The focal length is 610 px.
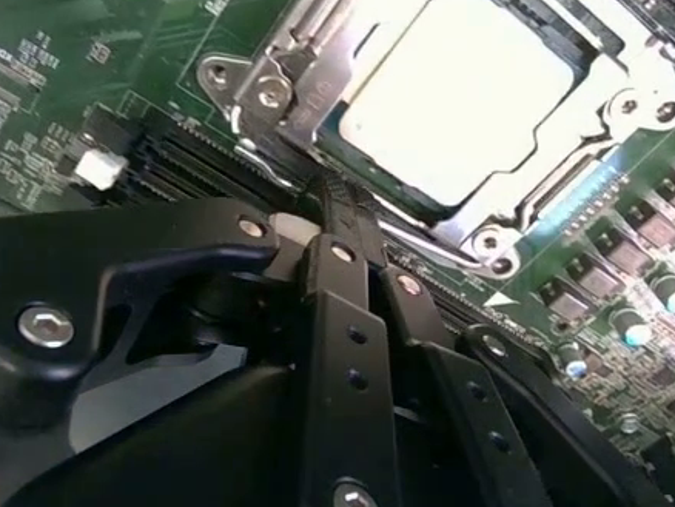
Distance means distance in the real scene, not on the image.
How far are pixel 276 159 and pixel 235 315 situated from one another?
0.058 m

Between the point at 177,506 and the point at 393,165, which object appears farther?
the point at 393,165

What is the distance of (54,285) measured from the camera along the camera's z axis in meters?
0.074

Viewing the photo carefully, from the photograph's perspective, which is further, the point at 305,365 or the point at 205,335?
the point at 205,335

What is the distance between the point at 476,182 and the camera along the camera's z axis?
15.4 cm

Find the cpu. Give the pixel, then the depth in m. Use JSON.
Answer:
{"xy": [456, 79], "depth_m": 0.139}

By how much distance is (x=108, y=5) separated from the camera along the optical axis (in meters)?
0.133

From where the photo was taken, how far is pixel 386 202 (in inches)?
6.22

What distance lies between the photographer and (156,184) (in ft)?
0.496

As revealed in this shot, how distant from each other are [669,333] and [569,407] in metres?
0.100

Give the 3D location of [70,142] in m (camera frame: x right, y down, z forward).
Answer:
(-0.068, -0.028, 0.150)

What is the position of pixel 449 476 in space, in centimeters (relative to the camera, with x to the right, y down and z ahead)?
(1.5, 3.0, 8.2)

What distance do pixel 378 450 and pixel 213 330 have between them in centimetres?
4.4

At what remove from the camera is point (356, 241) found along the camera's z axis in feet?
0.429

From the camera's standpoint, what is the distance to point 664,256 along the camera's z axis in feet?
0.585

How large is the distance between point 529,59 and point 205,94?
0.244 feet

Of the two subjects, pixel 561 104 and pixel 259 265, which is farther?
pixel 561 104

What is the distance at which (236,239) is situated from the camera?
0.106 m
